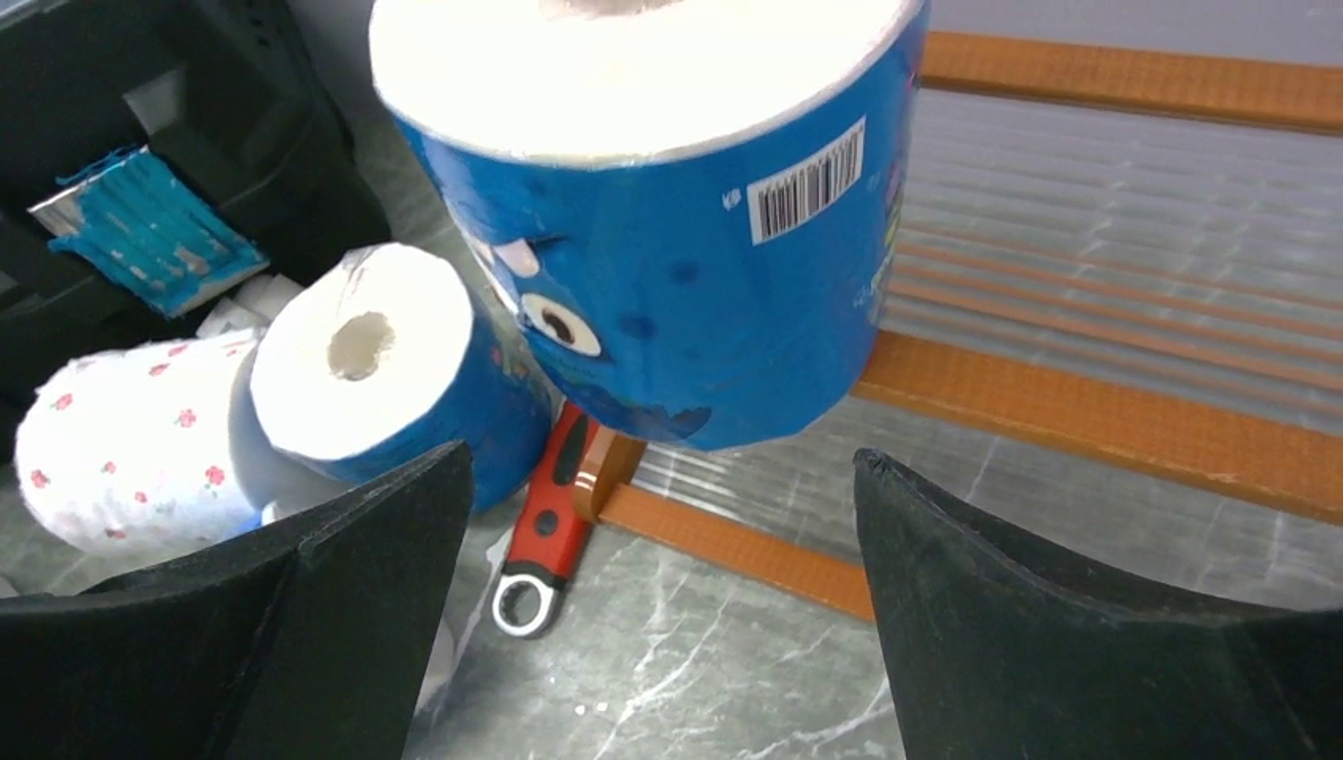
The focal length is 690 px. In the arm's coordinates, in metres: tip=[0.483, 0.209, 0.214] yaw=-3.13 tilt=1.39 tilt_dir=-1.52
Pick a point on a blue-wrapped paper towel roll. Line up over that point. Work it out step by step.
Blue-wrapped paper towel roll: pixel (388, 376)
Going straight down, the gripper lands at: (765, 624)
Gap right in the image ≈ -0.147 m
Gap up in the image ≈ 0.091 m
Image right, in the arm's axes = (cos(yaw), sin(yaw)) = (cos(-3.13), sin(-3.13)) = (-1.000, -0.012)
Image up, in the arm's axes = (-sin(yaw), cos(yaw)) = (0.012, -1.000)
Move = gap right · image right + gap up · image up = -0.147 · (-1.000, -0.012) + 0.091 · (0.012, -1.000) = (0.148, -0.089) m
Target = tip + move = (0.483, 0.209) + (0.148, -0.089) = (0.631, 0.120) m
Length of the move = √(0.148² + (-0.089)²) = 0.173 m
Already lined up (within 0.02 m)? 0.173 ≥ 0.02, so no
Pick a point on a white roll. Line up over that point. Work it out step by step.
White roll: pixel (151, 467)
Going straight down, the gripper lands at: (765, 624)
Gap right in the image ≈ -0.264 m
Gap up in the image ≈ 0.059 m
Image right, in the arm's axes = (cos(yaw), sin(yaw)) = (cos(-3.13), sin(-3.13)) = (-1.000, -0.012)
Image up, in the arm's axes = (-sin(yaw), cos(yaw)) = (0.012, -1.000)
Move = gap right · image right + gap up · image up = -0.264 · (-1.000, -0.012) + 0.059 · (0.012, -1.000) = (0.265, -0.056) m
Target = tip + move = (0.483, 0.209) + (0.265, -0.056) = (0.748, 0.153) m
Length of the move = √(0.265² + (-0.056)²) = 0.271 m
Already lined up (within 0.02 m)? 0.271 ≥ 0.02, so no
